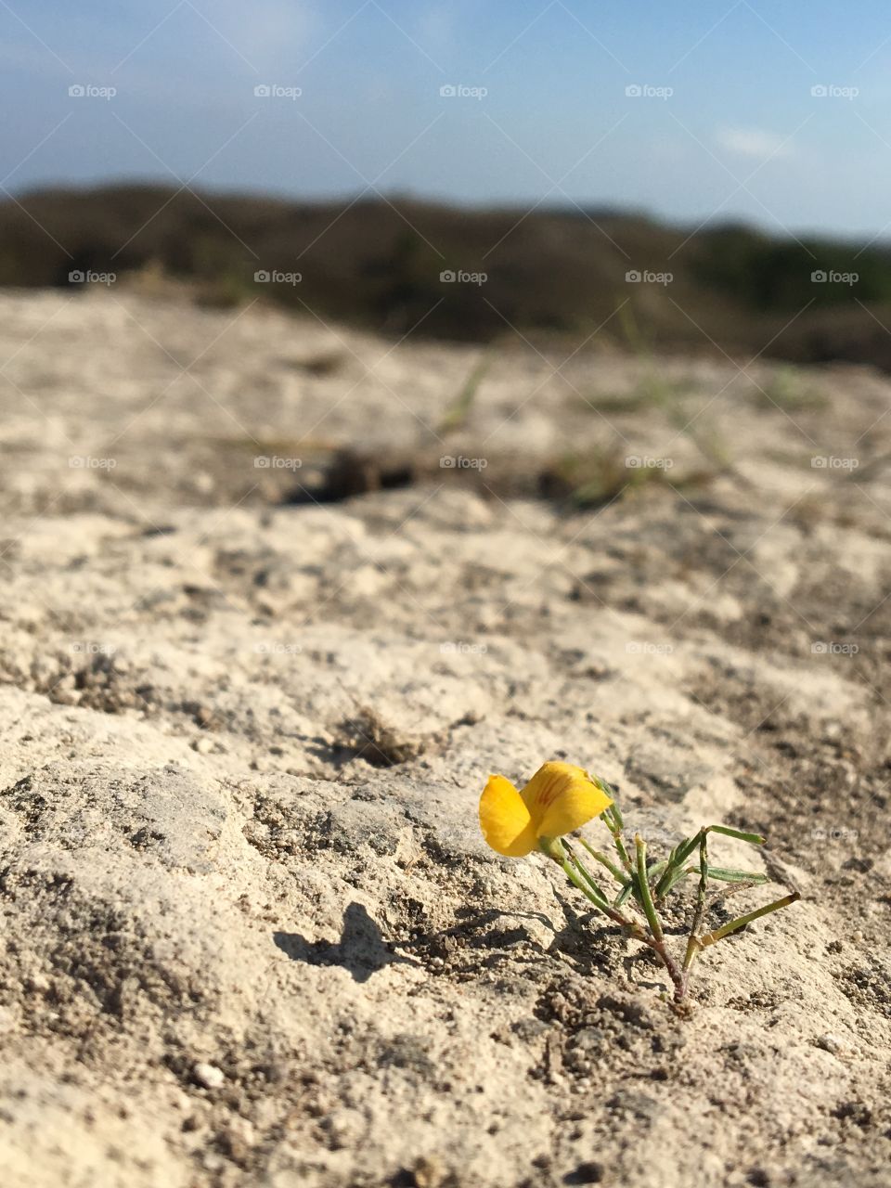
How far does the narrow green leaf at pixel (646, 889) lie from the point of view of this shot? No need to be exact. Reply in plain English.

Seen from the camera, the narrow green leaf at pixel (646, 889) lies at a depth of 7 in.

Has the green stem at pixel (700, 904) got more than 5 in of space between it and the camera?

Yes

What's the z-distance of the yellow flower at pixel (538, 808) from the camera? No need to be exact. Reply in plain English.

From the viewpoint of this photo, the yellow flower at pixel (538, 808) is 7 in away.

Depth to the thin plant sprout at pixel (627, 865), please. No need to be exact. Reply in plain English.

The depth of the thin plant sprout at pixel (627, 865) is 7 in.

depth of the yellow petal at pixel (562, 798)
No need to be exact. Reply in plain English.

The image puts the yellow petal at pixel (562, 798) at a depth of 7 in.

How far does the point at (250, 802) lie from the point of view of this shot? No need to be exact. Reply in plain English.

The point at (250, 802) sits 8 in from the camera.

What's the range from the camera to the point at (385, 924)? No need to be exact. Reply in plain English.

The point at (385, 924) has a depth from the camera of 7 in.

